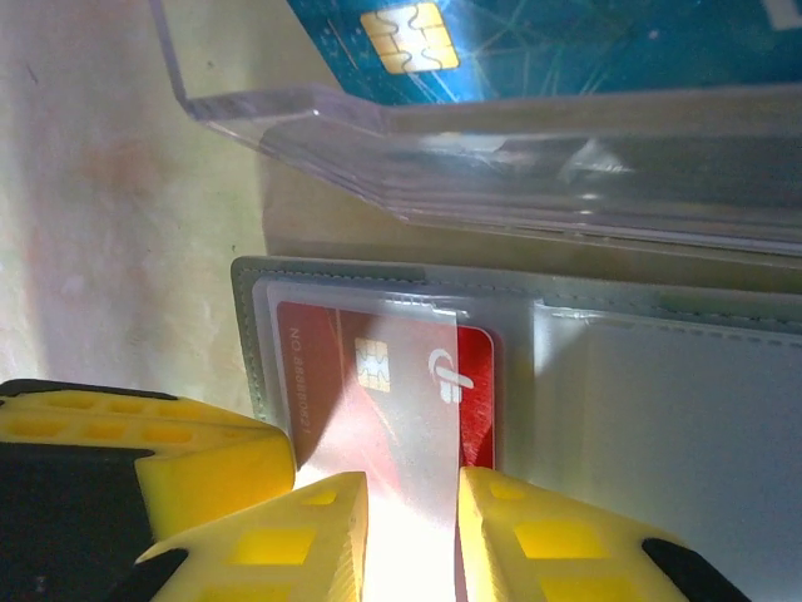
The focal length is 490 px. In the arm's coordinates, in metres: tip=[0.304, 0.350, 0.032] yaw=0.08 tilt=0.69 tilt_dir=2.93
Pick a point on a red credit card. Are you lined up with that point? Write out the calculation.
Red credit card: pixel (377, 378)
Where the gripper would land if lowered straight down: (434, 475)
Offset right in the picture ≈ -0.013 m
Offset up in the picture ≈ 0.018 m
Picture right, in the arm's axes = (cos(yaw), sin(yaw)) = (cos(0.08), sin(0.08)) = (0.997, 0.080)
Picture up, in the arm's axes = (-sin(yaw), cos(yaw)) = (-0.080, 0.997)
Move = offset right × picture right + offset up × picture up = -0.013 × (0.997, 0.080) + 0.018 × (-0.080, 0.997) = (-0.014, 0.017) m
New position = tip + move = (0.304, 0.350) + (-0.014, 0.017) = (0.290, 0.367) m
Distance to move = √((-0.014)² + 0.017²) = 0.022 m
Lined up (within 0.02 m)? 0.022 ≥ 0.02, so no
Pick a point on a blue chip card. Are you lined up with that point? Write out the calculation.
Blue chip card: pixel (526, 38)
Where the gripper would land if lowered straight down: (434, 475)
Offset right in the picture ≈ 0.027 m
Offset up in the picture ≈ 0.072 m
Picture right, in the arm's axes = (cos(yaw), sin(yaw)) = (cos(0.08), sin(0.08)) = (0.997, 0.080)
Picture up, in the arm's axes = (-sin(yaw), cos(yaw)) = (-0.080, 0.997)
Move = offset right × picture right + offset up × picture up = 0.027 × (0.997, 0.080) + 0.072 × (-0.080, 0.997) = (0.021, 0.074) m
New position = tip + move = (0.304, 0.350) + (0.021, 0.074) = (0.325, 0.424) m
Distance to move = √(0.021² + 0.074²) = 0.077 m
Lined up (within 0.02 m)? 0.077 ≥ 0.02, so no
